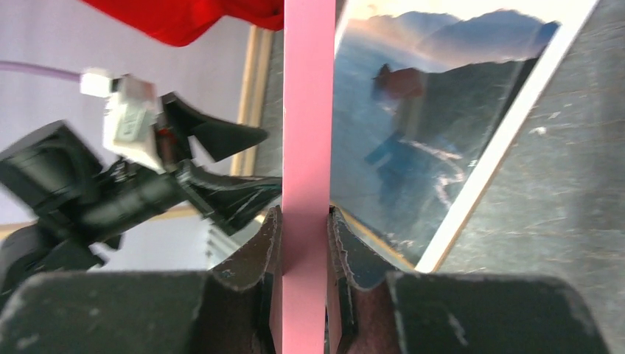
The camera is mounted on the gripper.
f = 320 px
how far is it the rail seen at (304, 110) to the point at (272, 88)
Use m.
0.510
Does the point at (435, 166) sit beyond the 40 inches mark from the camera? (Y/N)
N
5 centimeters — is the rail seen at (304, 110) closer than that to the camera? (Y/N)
N
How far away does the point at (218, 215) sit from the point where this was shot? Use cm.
30.1
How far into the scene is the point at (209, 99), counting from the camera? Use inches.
26.4
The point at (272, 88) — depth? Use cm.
61.3
